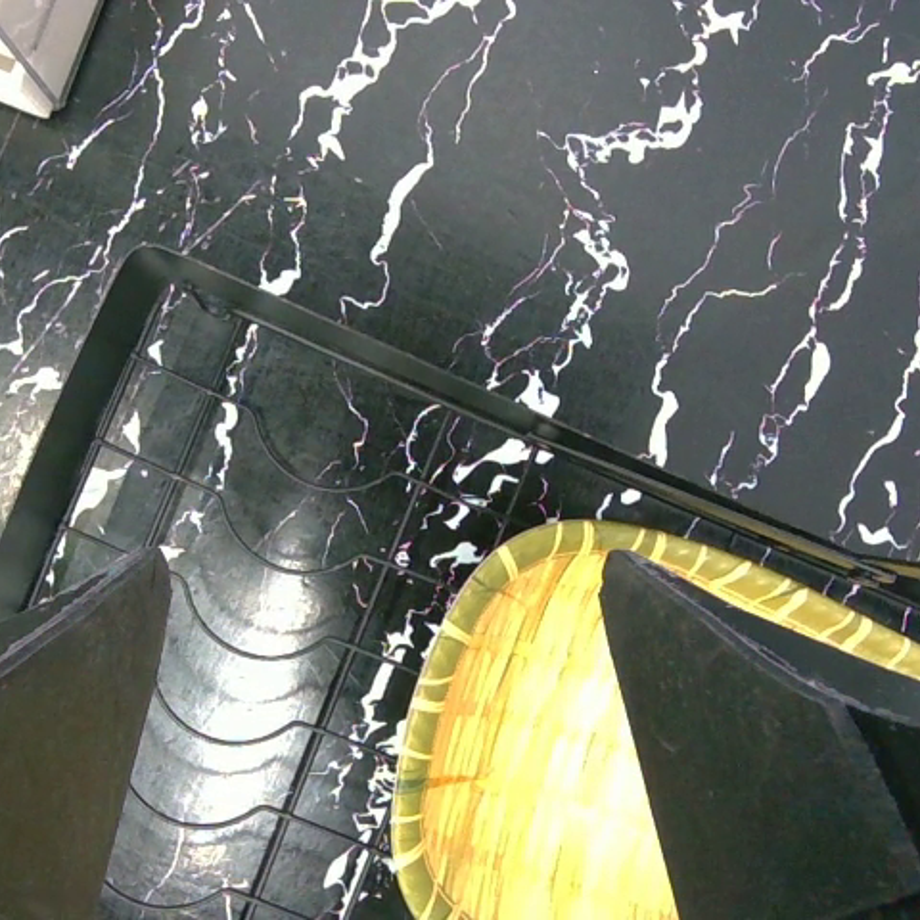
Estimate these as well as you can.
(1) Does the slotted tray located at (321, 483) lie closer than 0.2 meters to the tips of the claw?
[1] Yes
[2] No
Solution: [1]
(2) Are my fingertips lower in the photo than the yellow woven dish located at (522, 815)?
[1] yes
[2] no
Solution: [2]
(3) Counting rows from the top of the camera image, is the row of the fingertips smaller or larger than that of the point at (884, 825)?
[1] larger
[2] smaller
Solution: [2]
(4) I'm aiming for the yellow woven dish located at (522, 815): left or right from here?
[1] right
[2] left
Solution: [1]
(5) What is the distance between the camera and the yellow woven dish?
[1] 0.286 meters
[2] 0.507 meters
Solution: [1]
